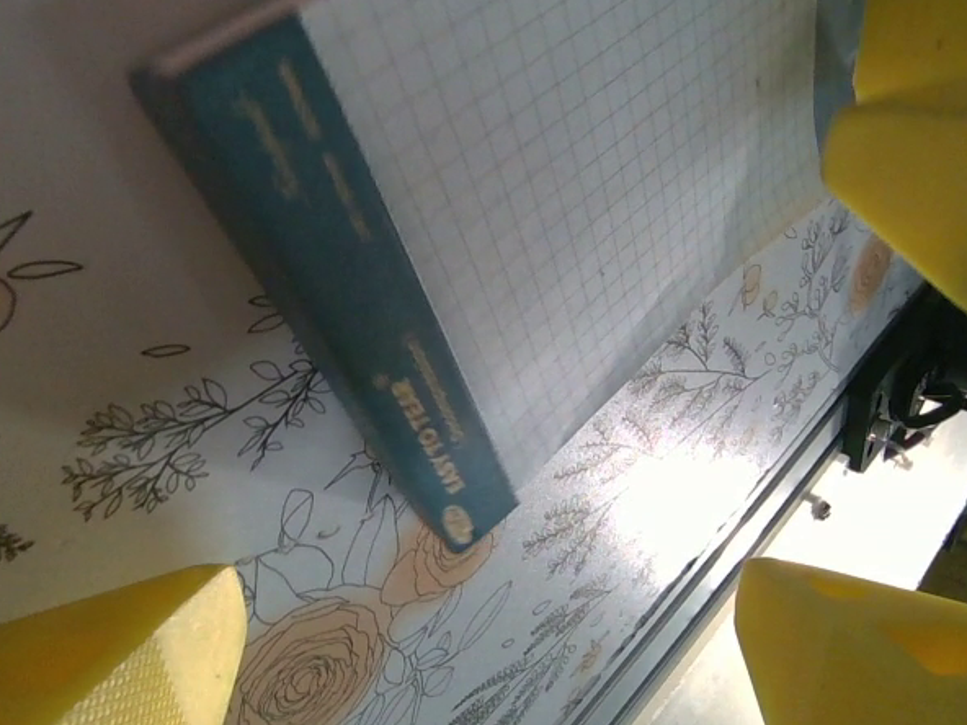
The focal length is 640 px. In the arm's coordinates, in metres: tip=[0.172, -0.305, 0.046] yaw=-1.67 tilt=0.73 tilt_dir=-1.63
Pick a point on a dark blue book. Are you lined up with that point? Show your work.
Dark blue book: pixel (240, 102)
Spot straight below the gripper: (368, 491)
Gap right in the picture ≈ -0.018 m
Gap up in the picture ≈ 0.068 m
Picture right, in the arm's axes = (cos(yaw), sin(yaw)) = (cos(-1.67), sin(-1.67)) = (-0.099, -0.995)
Picture up, in the arm's axes = (-sin(yaw), cos(yaw)) = (0.995, -0.099)
Move = gap right · picture right + gap up · picture up = -0.018 · (-0.099, -0.995) + 0.068 · (0.995, -0.099) = (0.069, 0.011) m
Goal = tip + move = (0.172, -0.305) + (0.069, 0.011) = (0.241, -0.294) m
Length of the move = √(0.069² + 0.011²) = 0.070 m
Lined up (within 0.02 m)? 0.070 ≥ 0.02, so no
